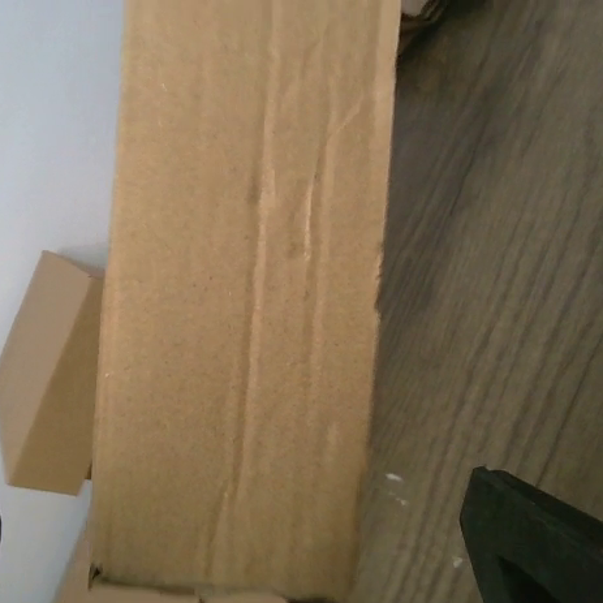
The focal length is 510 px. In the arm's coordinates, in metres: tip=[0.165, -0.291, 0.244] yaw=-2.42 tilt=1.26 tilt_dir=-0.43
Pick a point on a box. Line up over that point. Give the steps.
Box: at (242, 300)
Going straight down, the gripper lands at: (231, 502)
Gap right in the image ≈ 0.022 m
Gap up in the image ≈ 0.028 m
Image right, in the arm's axes = (cos(yaw), sin(yaw)) = (cos(-2.42), sin(-2.42)) = (-0.751, -0.661)
Image up, in the arm's axes = (-sin(yaw), cos(yaw)) = (0.661, -0.751)
Move = gap right · image right + gap up · image up = 0.022 · (-0.751, -0.661) + 0.028 · (0.661, -0.751) = (0.002, -0.036) m
Target = tip + move = (0.165, -0.291) + (0.002, -0.036) = (0.167, -0.327) m
Length of the move = √(0.002² + (-0.036)²) = 0.036 m
Lined up already (within 0.02 m)? 0.036 ≥ 0.02, so no
